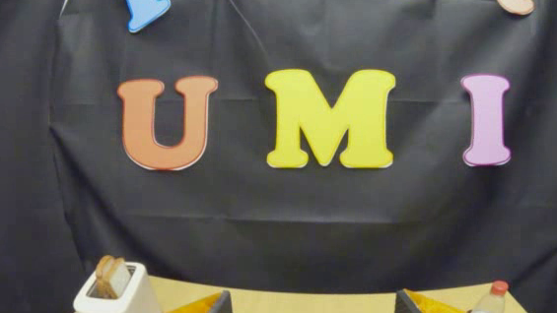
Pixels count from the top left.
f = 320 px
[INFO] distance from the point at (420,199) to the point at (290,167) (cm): 37
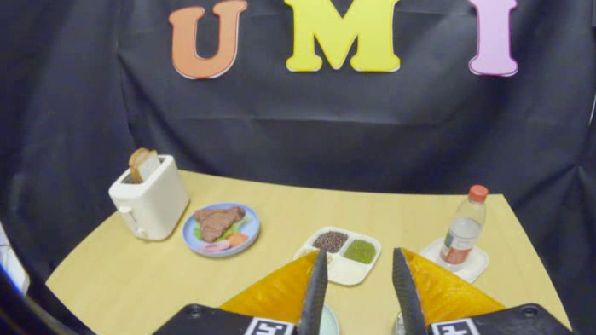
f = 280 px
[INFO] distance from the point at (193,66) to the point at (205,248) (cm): 65
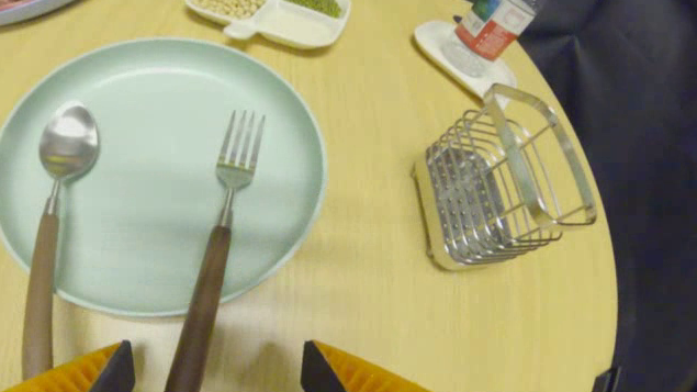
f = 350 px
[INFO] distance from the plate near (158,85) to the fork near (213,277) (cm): 17
